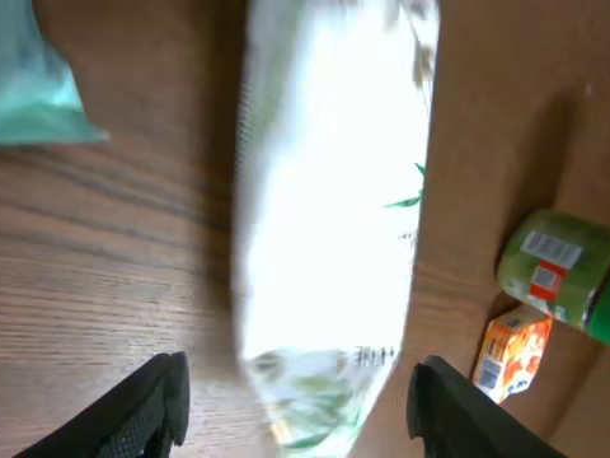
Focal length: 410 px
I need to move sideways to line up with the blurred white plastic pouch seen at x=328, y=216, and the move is 0.5 inches to the right.
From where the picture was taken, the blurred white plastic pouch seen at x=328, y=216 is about 5.7 inches away.
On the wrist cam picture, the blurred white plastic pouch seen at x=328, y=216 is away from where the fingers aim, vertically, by 0.6 inches up.
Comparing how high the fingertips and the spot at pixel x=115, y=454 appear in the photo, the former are higher.
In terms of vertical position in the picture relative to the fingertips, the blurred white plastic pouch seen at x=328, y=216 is further up.
